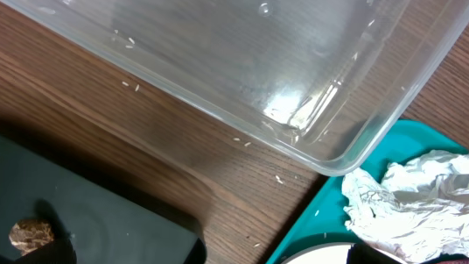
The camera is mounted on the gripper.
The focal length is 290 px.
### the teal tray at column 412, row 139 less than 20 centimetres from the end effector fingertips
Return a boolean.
False

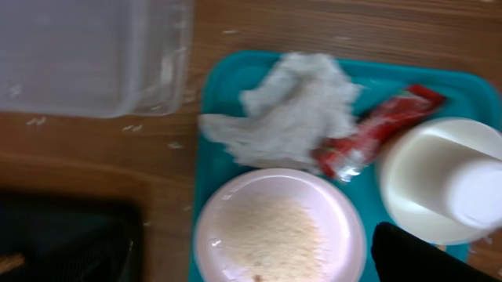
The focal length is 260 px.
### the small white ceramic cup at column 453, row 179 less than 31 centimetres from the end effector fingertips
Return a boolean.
True

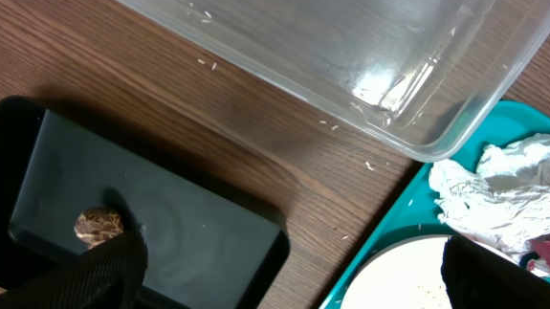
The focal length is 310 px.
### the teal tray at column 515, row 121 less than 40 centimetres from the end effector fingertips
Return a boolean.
True

